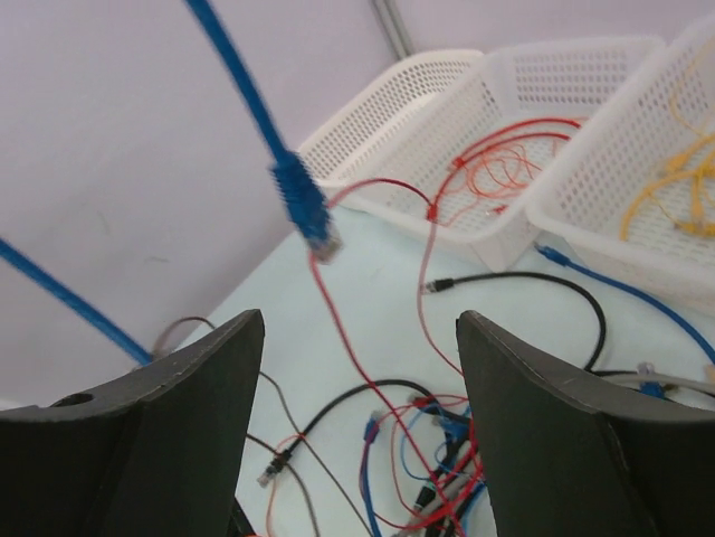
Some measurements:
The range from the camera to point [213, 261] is 775 millimetres.
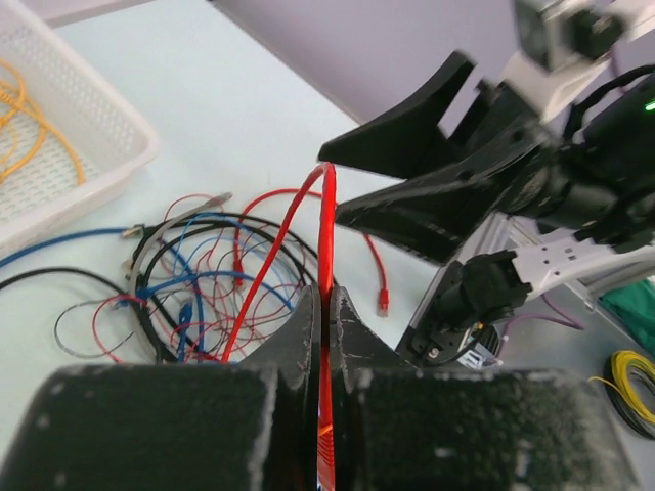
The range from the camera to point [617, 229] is 306 millimetres.
